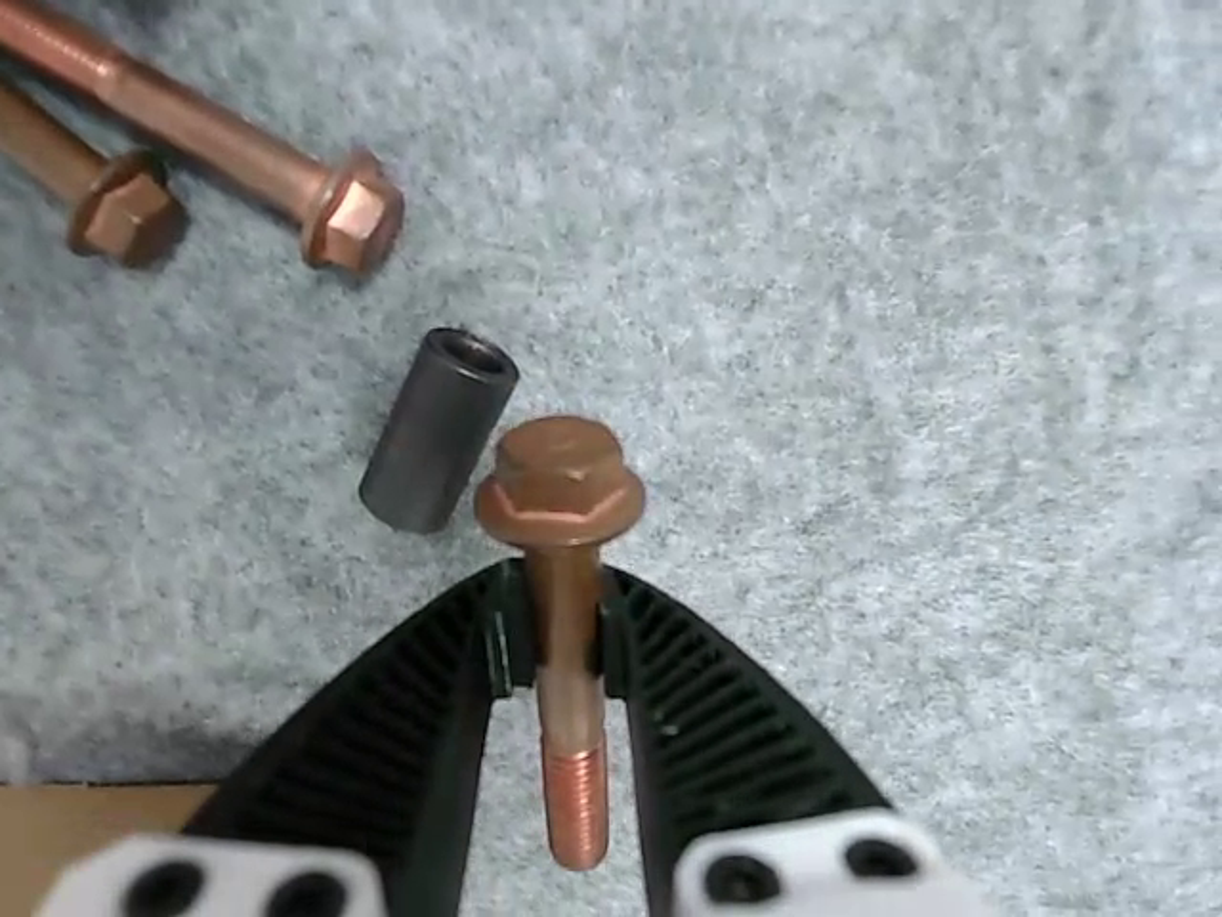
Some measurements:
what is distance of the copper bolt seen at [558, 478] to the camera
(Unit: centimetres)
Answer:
Measured from the camera, the copper bolt seen at [558, 478] is 10.9 cm away.
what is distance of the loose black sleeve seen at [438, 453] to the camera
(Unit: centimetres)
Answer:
Measured from the camera, the loose black sleeve seen at [438, 453] is 15.6 cm away.
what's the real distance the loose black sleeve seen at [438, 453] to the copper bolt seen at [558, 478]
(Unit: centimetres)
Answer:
The real-world distance between the loose black sleeve seen at [438, 453] and the copper bolt seen at [558, 478] is approximately 5.3 cm.
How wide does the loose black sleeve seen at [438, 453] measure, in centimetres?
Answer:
Edge to edge, the loose black sleeve seen at [438, 453] spans 1.8 cm.
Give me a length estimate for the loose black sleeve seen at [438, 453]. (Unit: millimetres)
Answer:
A ruler laid along the loose black sleeve seen at [438, 453] would read about 38 mm.
